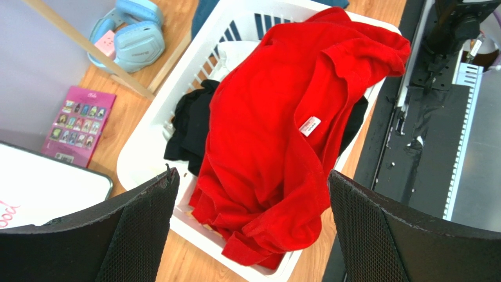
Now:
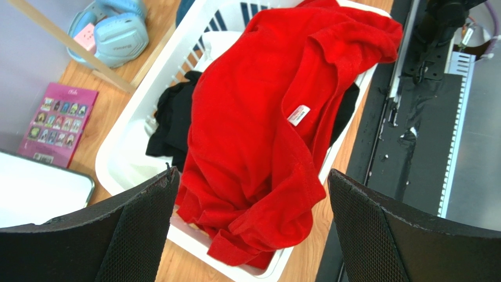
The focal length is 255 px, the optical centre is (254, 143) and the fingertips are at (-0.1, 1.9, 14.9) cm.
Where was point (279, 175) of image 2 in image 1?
[291, 183]
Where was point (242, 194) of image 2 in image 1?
[256, 198]
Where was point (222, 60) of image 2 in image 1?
[239, 73]
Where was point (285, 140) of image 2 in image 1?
[297, 150]
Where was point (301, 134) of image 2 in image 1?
[312, 145]
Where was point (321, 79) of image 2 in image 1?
[331, 92]
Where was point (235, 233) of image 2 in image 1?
[248, 235]
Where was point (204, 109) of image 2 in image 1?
[221, 118]
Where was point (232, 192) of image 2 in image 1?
[246, 197]
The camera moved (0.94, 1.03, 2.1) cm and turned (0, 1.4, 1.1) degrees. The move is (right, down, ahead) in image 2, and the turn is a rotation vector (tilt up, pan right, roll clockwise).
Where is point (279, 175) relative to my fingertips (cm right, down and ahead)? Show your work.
Match in image 1: (291, 183)
Lens distortion: small
Without the rotation = (291, 183) rotated by (0, -1.4, -1.1) degrees = (285, 182)
Disparity in y = 182 − 175 = 7 px, too small to triangulate
Depth by eye ≈ 27.1 cm
Right of the camera = (x − centre x) × depth ÷ focal length = (279 − 254) × 27.1 ÷ 255 = 2.7 cm
Down from the camera = (y − centre y) × depth ÷ focal length = (175 − 143) × 27.1 ÷ 255 = 3.4 cm
Offset = (right, down, depth) − fingertips = (2.7, 3.4, 27.1) − (-0.1, 1.9, 14.9) = (2.8, 1.5, 12.2) cm
Between the fingers? no
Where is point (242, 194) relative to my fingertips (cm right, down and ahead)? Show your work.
Match in image 1: (256, 198)
Lens distortion: small
Without the rotation = (256, 198) rotated by (0, -1.4, -1.1) degrees = (251, 198)
Disparity in x = 251 − 242 = 9 px, too small to triangulate
Depth by eye ≈ 31.5 cm
Right of the camera = (x − centre x) × depth ÷ focal length = (242 − 254) × 31.5 ÷ 255 = -1.5 cm
Down from the camera = (y − centre y) × depth ÷ focal length = (194 − 143) × 31.5 ÷ 255 = 6.3 cm
Offset = (right, down, depth) − fingertips = (-1.5, 6.3, 31.5) − (-0.1, 1.9, 14.9) = (-1.4, 4.4, 16.6) cm
Between the fingers? no
